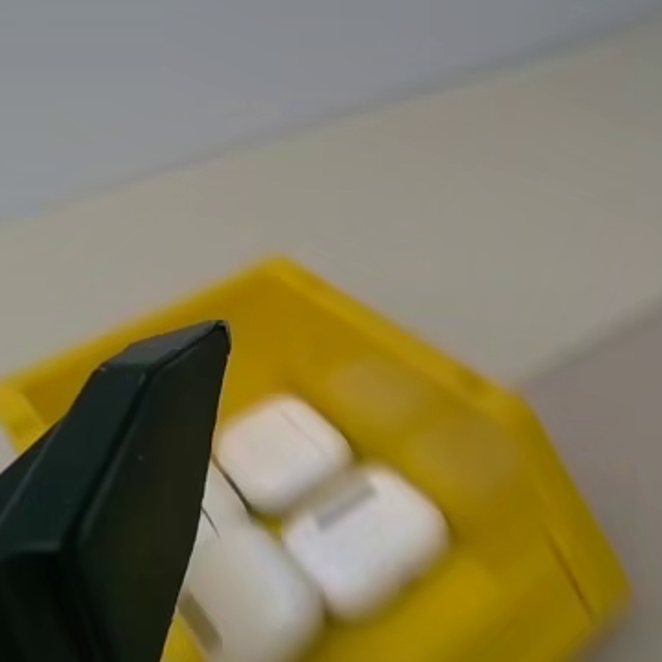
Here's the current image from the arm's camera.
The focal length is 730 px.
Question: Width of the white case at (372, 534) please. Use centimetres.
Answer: It measures about 4.6 centimetres.

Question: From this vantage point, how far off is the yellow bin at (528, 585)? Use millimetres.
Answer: The depth is 209 millimetres.

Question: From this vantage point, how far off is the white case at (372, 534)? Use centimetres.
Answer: Looks like 24.0 centimetres.

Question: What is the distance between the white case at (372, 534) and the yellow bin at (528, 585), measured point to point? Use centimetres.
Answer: Looks like 5.6 centimetres.

